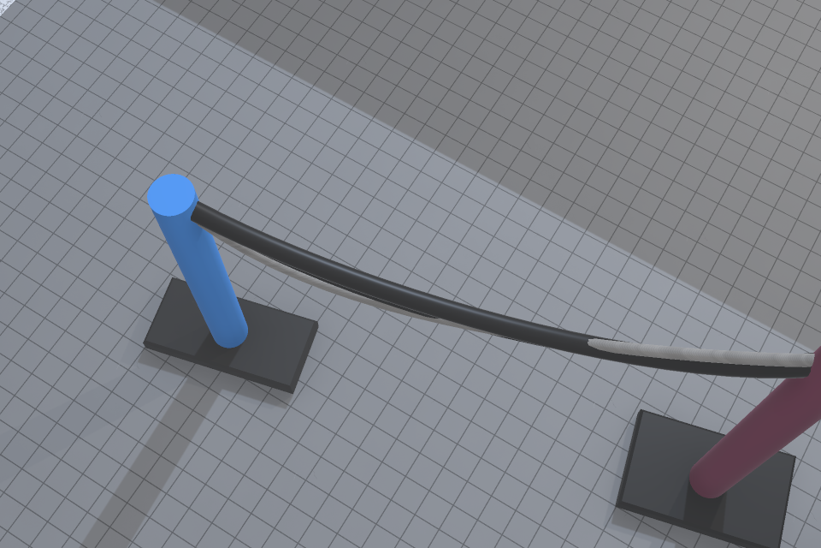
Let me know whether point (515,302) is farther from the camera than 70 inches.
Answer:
No.
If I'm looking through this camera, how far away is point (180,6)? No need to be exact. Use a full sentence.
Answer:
The depth of point (180,6) is 36 inches.
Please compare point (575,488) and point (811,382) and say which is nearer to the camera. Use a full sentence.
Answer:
When point (575,488) and point (811,382) are compared by distance to the camera, the closer is point (811,382).
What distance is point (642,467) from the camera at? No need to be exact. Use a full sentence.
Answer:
The z-distance from the camera to point (642,467) is 29 inches.
